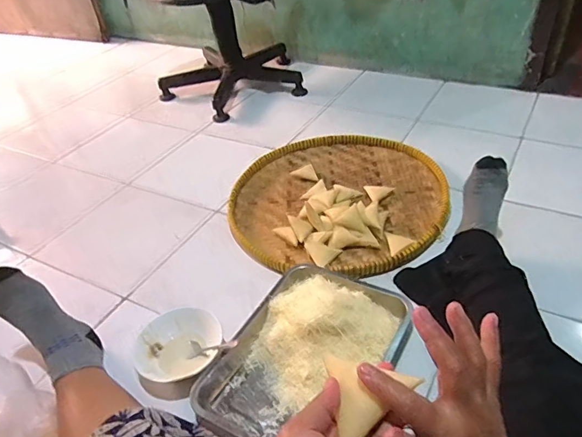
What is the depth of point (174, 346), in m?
0.723
